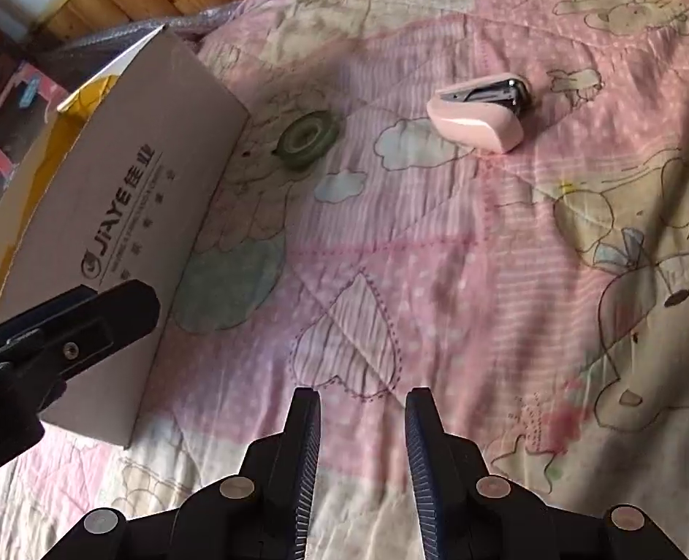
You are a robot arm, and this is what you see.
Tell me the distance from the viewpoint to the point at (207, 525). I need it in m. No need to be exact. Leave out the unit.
0.07
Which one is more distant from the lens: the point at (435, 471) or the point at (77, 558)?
point at (435, 471)
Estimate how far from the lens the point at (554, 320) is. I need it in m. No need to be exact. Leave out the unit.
0.17
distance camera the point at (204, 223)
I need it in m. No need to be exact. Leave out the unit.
0.35
